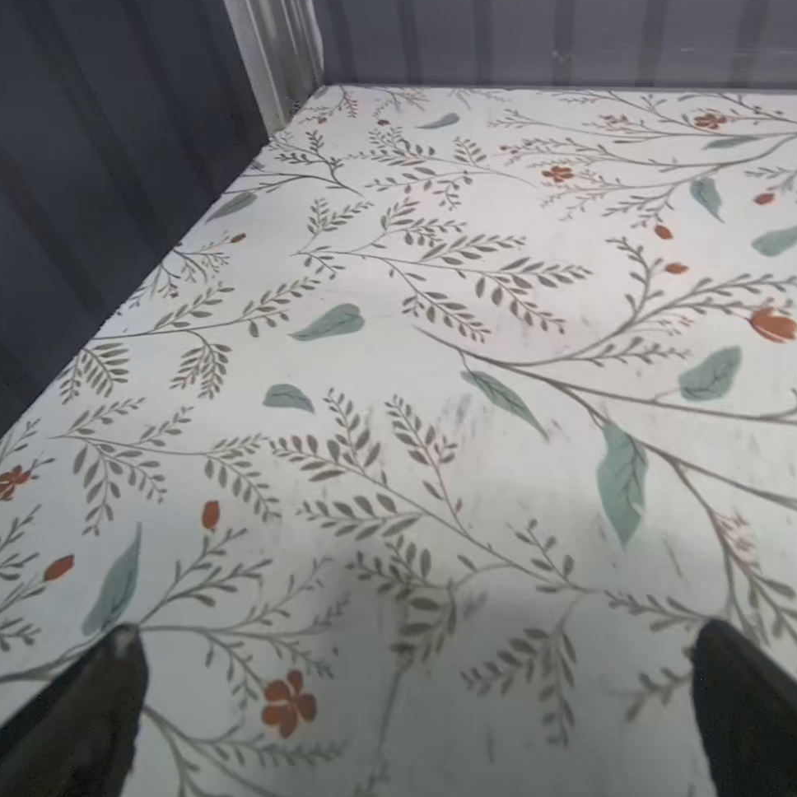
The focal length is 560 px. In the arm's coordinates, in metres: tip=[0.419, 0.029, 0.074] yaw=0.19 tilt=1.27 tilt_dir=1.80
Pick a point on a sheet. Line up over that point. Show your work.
Sheet: pixel (557, 373)
Going straight down, the gripper lands at: (446, 748)
Gap right in the picture ~ 0.048 m
Gap up in the picture ~ 0.107 m
Picture right, in the arm's axes = (cos(yaw), sin(yaw)) = (cos(0.19), sin(0.19)) = (0.982, 0.189)
Picture up, in the arm's axes = (-sin(yaw), cos(yaw)) = (-0.189, 0.982)
Move = gap right * picture right + gap up * picture up = 0.048 * (0.982, 0.189) + 0.107 * (-0.189, 0.982) = (0.027, 0.114) m
Target = tip + move = (0.419, 0.029) + (0.027, 0.114) = (0.446, 0.143) m
Distance to move = sqrt(0.027**2 + 0.114**2) = 0.117 m
Lined up before moving (within 0.02 m)? 0.117 >= 0.02, so no
